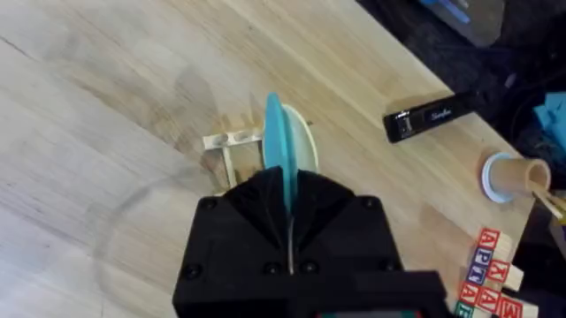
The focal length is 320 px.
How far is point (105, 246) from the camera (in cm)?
33.9
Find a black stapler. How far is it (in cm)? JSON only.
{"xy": [430, 114], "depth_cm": 42.7}
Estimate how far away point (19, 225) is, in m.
0.314
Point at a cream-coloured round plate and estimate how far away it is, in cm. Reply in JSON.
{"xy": [303, 147], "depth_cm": 29.5}
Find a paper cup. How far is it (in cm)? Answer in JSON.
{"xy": [511, 174], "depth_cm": 49.1}
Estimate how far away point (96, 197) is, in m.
0.339
